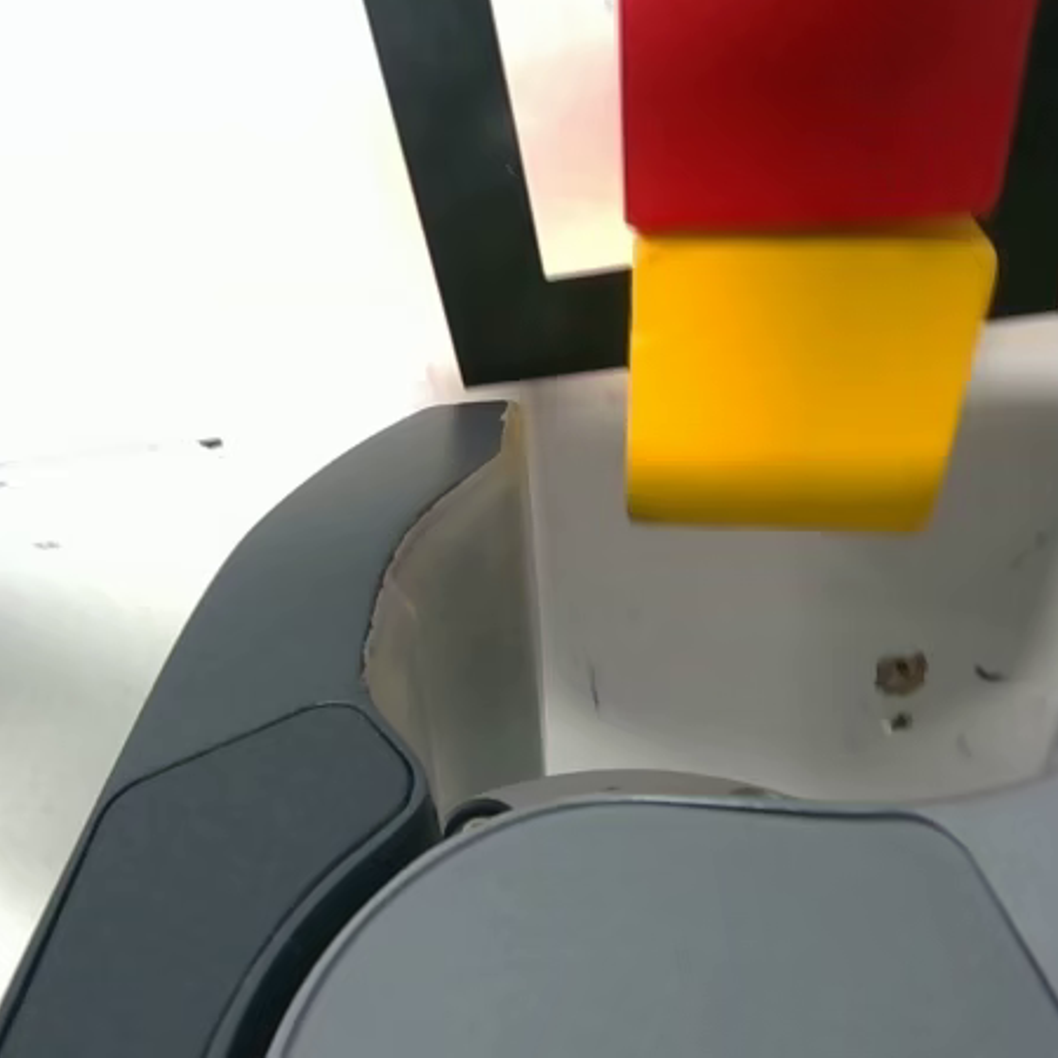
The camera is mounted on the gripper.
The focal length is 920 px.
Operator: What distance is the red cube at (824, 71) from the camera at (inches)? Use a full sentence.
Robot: The red cube at (824, 71) has a depth from the camera of 4 in.
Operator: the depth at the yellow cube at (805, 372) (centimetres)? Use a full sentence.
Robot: The yellow cube at (805, 372) appears at a camera distance of 11 cm.
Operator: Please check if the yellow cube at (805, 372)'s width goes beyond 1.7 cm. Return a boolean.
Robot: true
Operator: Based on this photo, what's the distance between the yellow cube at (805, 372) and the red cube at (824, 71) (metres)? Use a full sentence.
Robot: The yellow cube at (805, 372) and the red cube at (824, 71) are 0.03 m apart.
